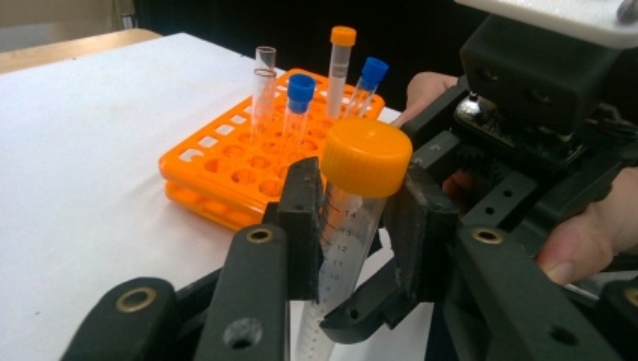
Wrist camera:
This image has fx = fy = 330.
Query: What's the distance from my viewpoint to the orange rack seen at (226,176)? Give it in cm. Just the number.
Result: 23.0
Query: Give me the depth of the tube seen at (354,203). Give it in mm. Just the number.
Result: 84
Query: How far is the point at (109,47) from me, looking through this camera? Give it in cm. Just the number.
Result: 50.8
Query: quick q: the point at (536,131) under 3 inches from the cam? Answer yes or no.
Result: no
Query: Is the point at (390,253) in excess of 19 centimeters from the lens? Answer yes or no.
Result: yes
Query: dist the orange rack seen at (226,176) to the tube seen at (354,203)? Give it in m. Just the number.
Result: 0.165
